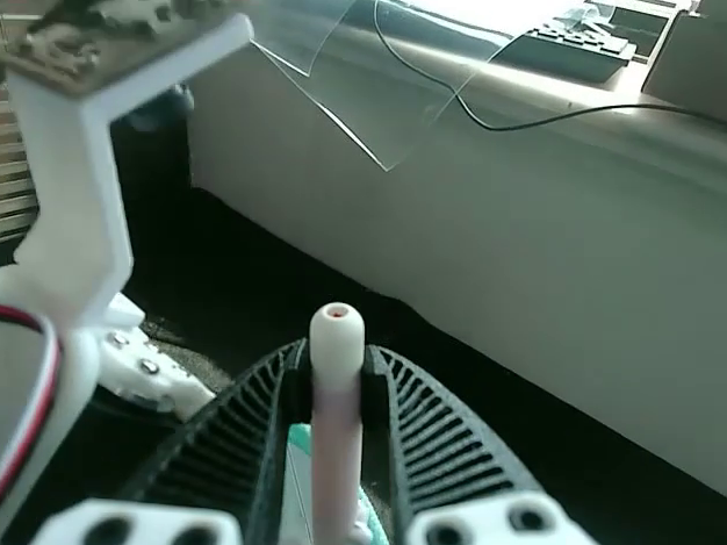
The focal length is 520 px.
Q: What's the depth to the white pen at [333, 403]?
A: 4.9 in
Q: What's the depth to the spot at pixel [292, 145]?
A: 20.6 in
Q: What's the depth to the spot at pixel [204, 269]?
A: 22.7 in
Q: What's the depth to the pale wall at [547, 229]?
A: 15.5 in
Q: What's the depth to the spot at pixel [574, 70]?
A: 14.7 in
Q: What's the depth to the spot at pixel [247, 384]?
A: 4.5 in
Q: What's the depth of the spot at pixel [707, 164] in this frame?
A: 12.2 in
